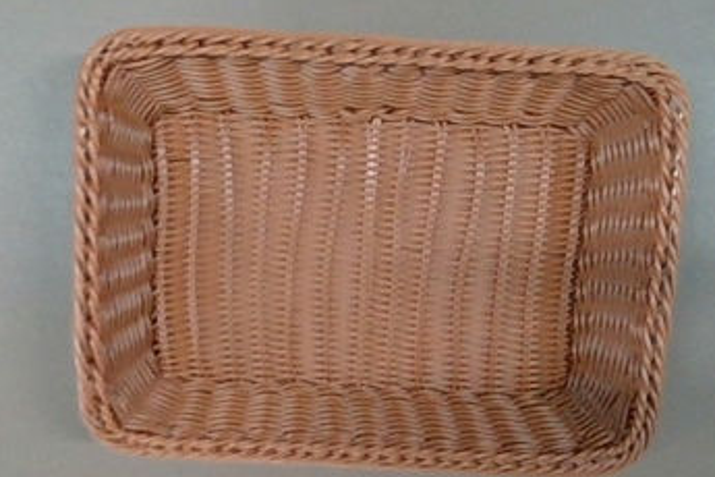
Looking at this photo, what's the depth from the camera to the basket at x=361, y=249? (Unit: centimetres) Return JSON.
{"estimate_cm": 51.9}
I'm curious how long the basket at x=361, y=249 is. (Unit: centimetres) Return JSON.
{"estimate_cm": 34.3}
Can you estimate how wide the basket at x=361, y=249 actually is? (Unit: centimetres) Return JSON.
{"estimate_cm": 24.4}
